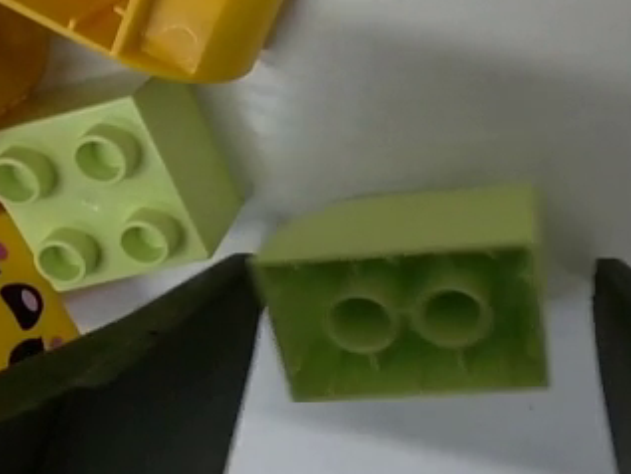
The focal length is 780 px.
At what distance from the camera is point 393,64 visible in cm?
13.4

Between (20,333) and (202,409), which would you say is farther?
(20,333)

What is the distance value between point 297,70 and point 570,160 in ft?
0.168

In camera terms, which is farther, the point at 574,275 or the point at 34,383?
the point at 574,275

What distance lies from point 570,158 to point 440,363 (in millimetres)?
43

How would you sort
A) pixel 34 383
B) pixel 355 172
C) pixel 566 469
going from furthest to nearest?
pixel 566 469, pixel 355 172, pixel 34 383

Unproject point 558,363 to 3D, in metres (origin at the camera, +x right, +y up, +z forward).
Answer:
(0.051, -0.027, 0.160)

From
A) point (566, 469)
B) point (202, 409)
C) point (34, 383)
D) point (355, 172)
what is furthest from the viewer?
point (566, 469)

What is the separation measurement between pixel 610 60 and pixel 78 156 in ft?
0.290

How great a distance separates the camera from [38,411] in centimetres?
8.2

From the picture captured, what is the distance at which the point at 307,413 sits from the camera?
7.13 inches

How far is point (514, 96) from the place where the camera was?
0.432 ft

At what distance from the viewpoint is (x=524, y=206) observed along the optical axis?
13.2 centimetres

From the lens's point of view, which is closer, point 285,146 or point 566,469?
point 285,146

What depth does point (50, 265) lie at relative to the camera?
14.4cm

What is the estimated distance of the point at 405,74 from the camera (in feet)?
0.440

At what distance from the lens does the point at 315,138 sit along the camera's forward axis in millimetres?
144

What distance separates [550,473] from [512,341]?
0.058m

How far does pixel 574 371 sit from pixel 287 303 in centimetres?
6.5

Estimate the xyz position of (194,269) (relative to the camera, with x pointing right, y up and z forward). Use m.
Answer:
(-0.024, -0.006, 0.166)

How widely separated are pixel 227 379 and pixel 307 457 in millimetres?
62

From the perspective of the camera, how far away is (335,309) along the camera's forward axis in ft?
0.445

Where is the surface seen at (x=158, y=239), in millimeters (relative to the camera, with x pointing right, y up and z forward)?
(-26, 0, 140)
